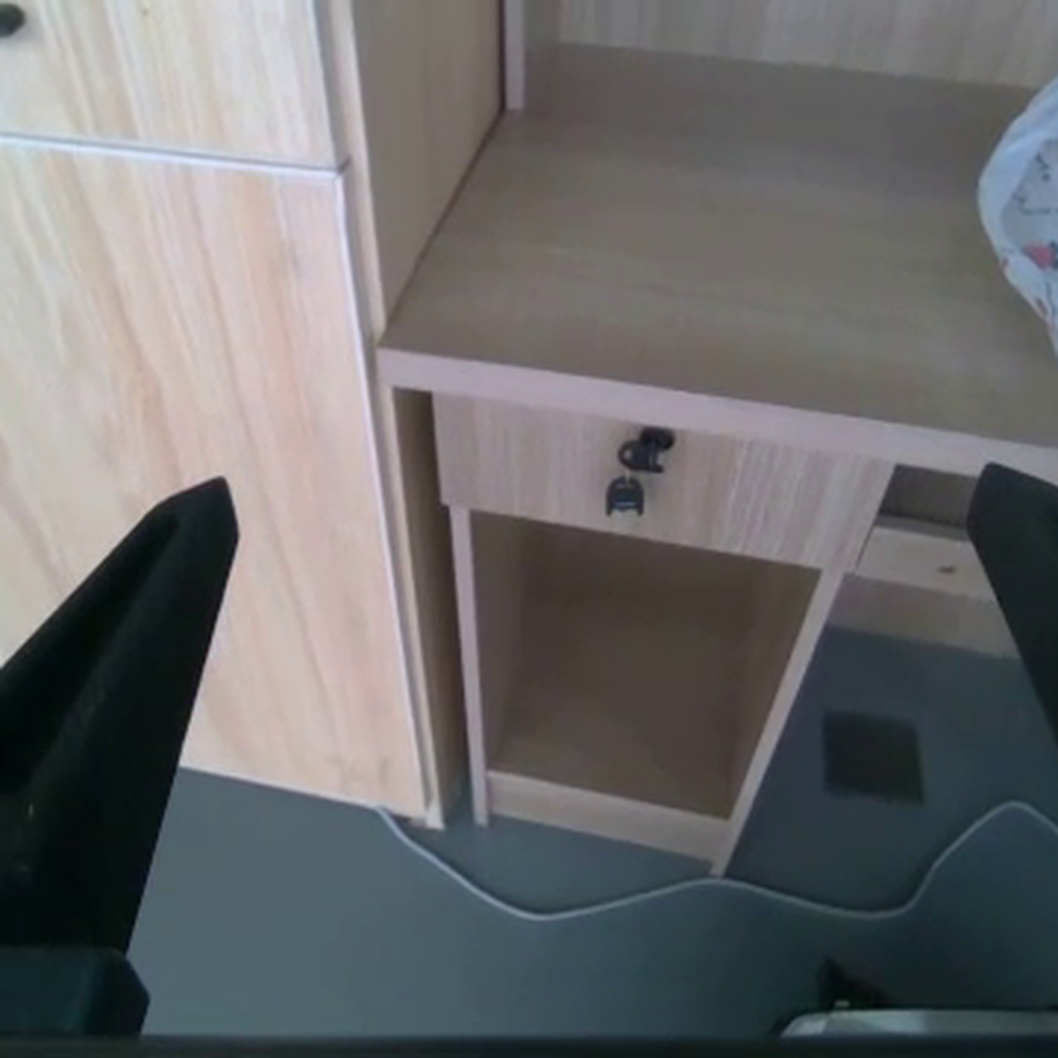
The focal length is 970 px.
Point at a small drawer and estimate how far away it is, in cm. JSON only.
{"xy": [747, 498], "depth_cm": 57.1}
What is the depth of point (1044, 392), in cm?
51.8
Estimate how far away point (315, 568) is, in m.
0.70
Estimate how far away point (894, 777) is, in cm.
102.2
